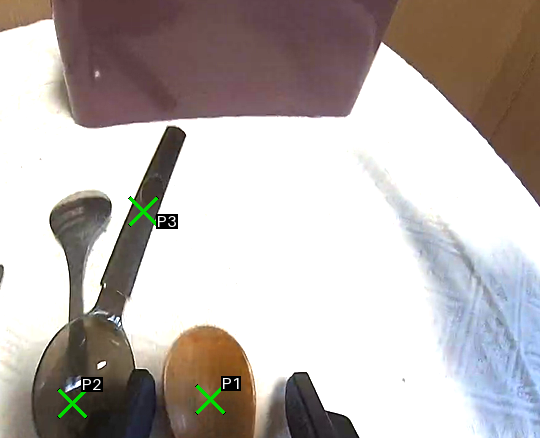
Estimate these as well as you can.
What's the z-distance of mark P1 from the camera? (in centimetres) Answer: 10.3
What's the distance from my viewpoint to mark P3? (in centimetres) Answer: 16.0
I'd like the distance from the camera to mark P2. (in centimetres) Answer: 9.1
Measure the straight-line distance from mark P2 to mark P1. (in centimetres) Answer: 4.3
